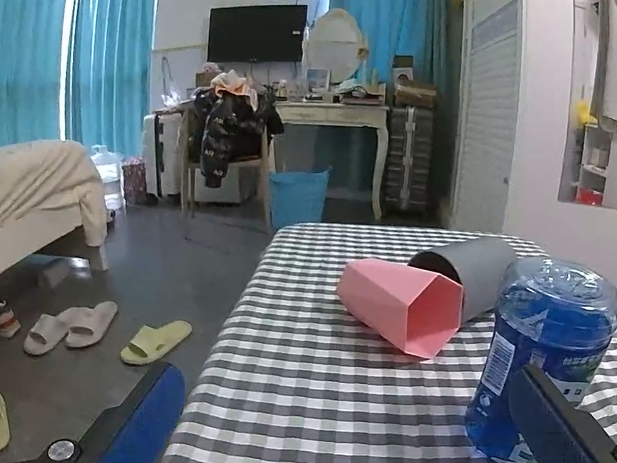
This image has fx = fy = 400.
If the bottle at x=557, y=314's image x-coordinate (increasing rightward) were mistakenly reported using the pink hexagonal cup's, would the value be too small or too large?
Too small.

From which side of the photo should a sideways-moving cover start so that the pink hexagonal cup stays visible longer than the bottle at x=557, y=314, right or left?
Right.

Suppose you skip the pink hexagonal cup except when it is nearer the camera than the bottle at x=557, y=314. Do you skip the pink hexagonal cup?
Yes.

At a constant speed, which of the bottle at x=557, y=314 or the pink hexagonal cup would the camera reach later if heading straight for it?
The pink hexagonal cup.

